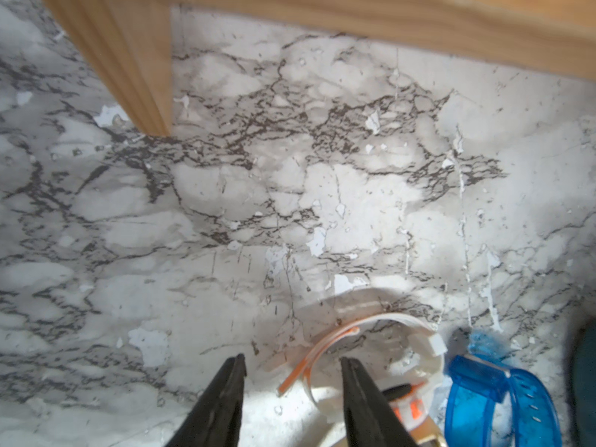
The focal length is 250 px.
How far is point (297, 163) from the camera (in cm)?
12.1
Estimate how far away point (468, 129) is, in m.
0.15
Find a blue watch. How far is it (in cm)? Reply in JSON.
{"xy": [482, 377], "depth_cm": 12.2}
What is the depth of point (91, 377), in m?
0.10
